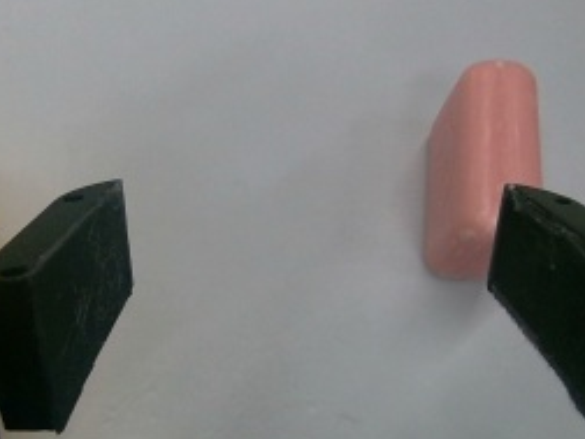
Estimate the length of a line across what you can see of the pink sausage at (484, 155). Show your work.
Actual size ≈ 8.4 cm
Endpoints: (478, 276), (489, 60)
Size in pixels = sqrt((489 - 478)^2 + (276 - 60)^2) = 216 px
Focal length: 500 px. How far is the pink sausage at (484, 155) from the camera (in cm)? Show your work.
Distance from the camera = focal length * actual size / size in pixels = 500 * 8.4 / 216 = 19.4 cm
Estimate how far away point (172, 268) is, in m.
0.215
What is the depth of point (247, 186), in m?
0.231
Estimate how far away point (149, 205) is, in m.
0.226
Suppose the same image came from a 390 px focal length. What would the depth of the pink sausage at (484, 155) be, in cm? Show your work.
Distance from the camera = focal length * actual size / size in pixels = 390 * 8.4 / 216 = 15.2 cm
